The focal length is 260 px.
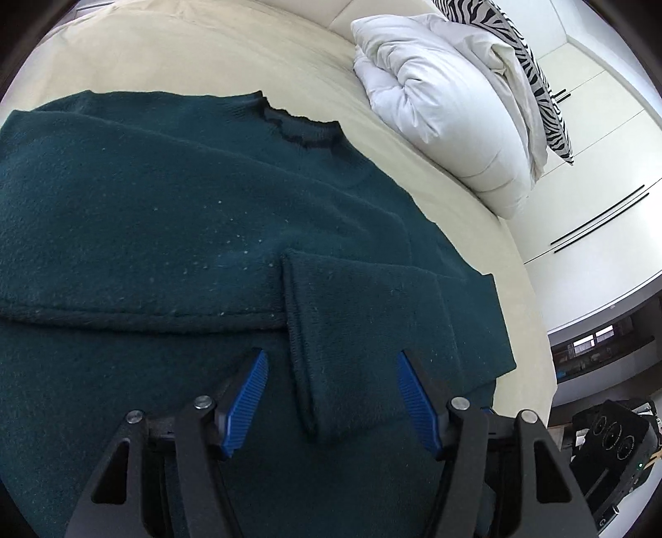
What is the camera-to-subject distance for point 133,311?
0.249ft

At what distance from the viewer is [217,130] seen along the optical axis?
0.14 meters

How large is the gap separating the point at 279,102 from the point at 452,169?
1.285 feet

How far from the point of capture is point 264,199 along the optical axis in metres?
0.14

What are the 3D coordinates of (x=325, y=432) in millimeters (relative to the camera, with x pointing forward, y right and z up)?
(110, -3, -72)

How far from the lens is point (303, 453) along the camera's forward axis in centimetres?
10.3

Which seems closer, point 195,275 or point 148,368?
point 148,368

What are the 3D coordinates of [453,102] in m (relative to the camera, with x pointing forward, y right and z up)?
(0.298, 0.199, 0.299)

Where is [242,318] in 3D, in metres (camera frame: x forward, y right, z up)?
(0.108, -0.040, -0.015)

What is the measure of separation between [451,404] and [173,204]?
0.15 metres

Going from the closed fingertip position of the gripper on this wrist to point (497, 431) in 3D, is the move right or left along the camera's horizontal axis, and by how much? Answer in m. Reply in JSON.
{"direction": "right", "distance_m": 0.056}

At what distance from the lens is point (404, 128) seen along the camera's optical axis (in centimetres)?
37.7

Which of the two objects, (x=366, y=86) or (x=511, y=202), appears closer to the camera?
(x=366, y=86)

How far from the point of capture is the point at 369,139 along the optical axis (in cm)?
28.3

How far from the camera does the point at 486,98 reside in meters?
0.30

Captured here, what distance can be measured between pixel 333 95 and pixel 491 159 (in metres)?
0.34

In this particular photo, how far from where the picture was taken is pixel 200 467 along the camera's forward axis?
4.6 centimetres

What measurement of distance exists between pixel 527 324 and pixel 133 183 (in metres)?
0.70

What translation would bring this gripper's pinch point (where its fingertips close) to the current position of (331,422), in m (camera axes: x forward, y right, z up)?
(-0.018, 0.000, -0.033)

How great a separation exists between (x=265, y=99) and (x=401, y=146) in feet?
0.85

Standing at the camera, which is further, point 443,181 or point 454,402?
point 443,181

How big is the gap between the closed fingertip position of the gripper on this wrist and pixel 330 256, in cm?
5.6

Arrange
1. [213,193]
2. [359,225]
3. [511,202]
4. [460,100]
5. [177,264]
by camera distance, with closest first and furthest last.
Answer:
[177,264] → [213,193] → [359,225] → [460,100] → [511,202]

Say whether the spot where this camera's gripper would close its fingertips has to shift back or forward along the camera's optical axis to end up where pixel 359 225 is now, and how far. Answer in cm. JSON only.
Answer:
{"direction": "forward", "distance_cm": 5.4}

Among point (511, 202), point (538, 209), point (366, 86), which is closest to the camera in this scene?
point (366, 86)

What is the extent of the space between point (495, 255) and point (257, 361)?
0.52 metres

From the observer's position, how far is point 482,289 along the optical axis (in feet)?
0.93
